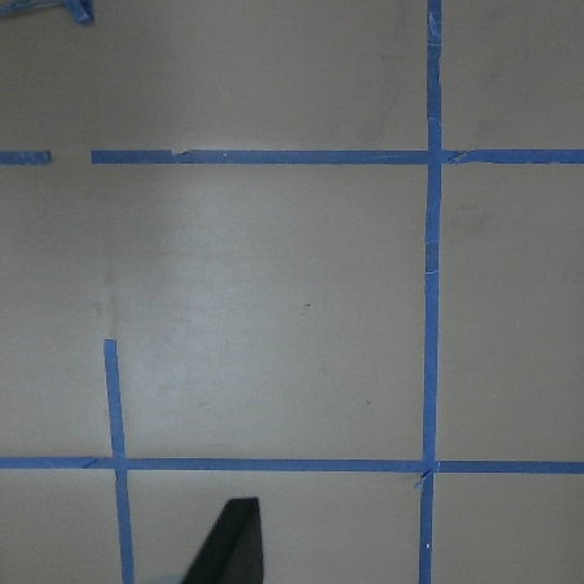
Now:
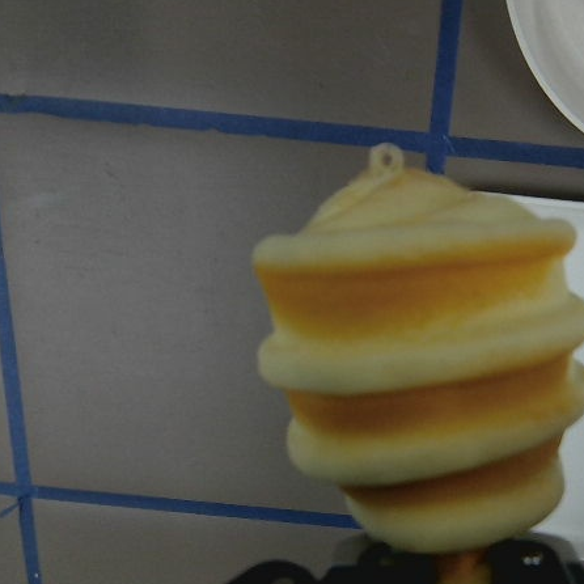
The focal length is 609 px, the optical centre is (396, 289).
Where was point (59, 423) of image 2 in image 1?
[463, 402]
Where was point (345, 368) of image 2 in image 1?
out of view
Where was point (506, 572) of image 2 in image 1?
on the gripper
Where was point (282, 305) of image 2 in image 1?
moved
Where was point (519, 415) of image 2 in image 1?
out of view
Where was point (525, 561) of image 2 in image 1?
on the gripper
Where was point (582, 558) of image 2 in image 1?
out of view
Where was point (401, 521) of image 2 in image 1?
moved
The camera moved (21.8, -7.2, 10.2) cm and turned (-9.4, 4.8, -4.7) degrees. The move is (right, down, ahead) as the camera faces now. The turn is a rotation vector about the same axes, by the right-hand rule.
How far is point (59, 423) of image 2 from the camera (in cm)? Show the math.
Same point in image 1: (463, 402)
Lens distortion: small
Corrected for the turn = (463, 402) rotated by (9.4, -4.8, 4.7) degrees = (406, 303)
Disparity in x = 406 − 59 = 347 px
Pixels from centre = 406 − 396 = 10 px
Depth = (focal length × move right − pixels from centre × move ahead) / disparity = (609 × 21.8 − 10 × 10.2) / 347 = (13276.2 − 102) / 347 = 13174.2 / 347 = 38.0 cm
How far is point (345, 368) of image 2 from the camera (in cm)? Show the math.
Same point in image 1: out of view, so can't triangulate
Estimated depth ≈ 9.4 cm
